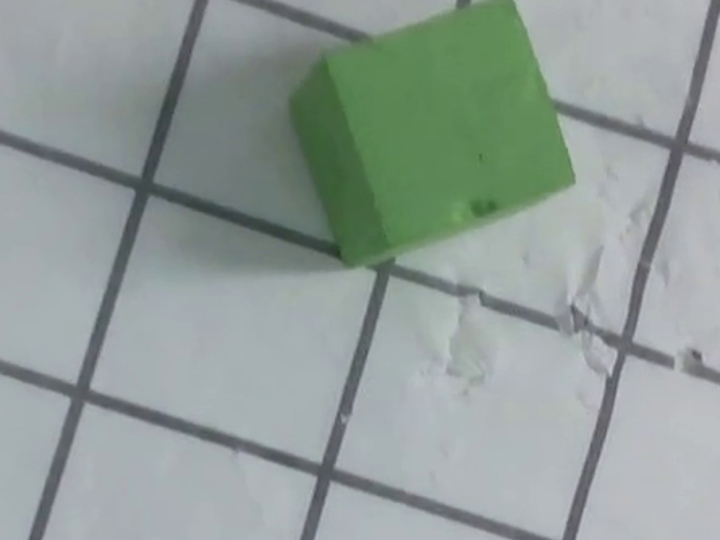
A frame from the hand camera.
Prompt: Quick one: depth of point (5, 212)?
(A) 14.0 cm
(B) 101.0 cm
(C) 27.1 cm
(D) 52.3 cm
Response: C

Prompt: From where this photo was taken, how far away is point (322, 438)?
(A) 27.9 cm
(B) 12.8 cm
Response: A

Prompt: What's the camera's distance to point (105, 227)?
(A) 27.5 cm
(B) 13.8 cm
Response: A

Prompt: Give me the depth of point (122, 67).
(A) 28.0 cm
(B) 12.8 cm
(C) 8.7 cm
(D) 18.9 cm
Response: A

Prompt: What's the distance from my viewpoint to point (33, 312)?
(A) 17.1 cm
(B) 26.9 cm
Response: B

